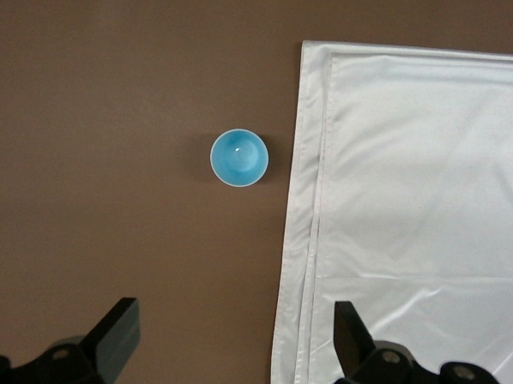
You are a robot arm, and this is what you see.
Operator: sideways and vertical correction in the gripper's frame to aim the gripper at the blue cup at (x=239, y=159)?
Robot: Left: 1.9 cm, then up: 8.0 cm.
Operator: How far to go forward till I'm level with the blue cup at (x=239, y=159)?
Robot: About 36.2 cm.
